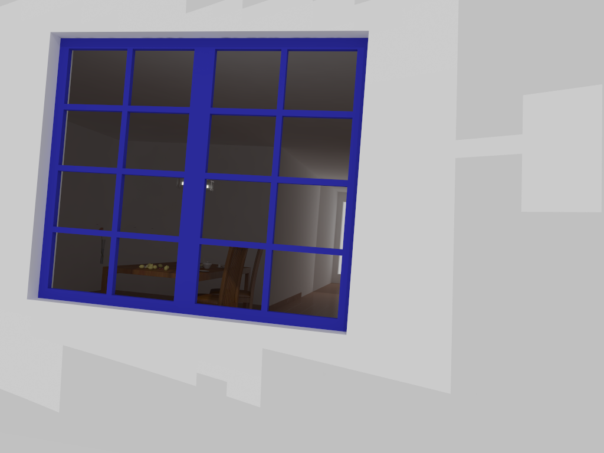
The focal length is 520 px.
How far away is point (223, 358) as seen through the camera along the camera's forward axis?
8.34ft

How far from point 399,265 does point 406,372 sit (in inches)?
19.1

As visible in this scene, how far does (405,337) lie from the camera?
238cm

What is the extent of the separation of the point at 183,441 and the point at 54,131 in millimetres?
1780

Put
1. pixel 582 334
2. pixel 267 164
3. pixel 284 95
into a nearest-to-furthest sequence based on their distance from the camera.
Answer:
pixel 582 334 → pixel 284 95 → pixel 267 164

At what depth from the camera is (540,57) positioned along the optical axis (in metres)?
2.31

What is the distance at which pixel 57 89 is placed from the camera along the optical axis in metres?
2.87

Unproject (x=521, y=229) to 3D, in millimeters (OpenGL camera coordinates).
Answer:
(963, -12, -2298)

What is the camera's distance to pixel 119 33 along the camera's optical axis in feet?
9.02

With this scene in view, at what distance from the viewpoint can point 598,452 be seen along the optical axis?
2.20 meters

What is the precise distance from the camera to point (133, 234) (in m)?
2.75

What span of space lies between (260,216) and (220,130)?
1536 millimetres

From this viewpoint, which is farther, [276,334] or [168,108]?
[168,108]

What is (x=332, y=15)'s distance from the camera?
8.21 ft

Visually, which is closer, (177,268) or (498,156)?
(498,156)

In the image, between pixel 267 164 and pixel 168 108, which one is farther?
pixel 267 164

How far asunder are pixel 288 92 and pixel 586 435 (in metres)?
3.70

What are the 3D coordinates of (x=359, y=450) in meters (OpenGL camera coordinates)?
(0.26, -1.03, -2.40)

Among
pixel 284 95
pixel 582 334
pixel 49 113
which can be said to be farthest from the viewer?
pixel 49 113

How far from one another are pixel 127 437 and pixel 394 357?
1400 mm

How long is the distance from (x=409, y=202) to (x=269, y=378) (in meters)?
1.06

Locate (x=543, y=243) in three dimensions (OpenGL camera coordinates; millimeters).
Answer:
(1052, -73, -2278)

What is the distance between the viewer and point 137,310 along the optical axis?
8.77 feet
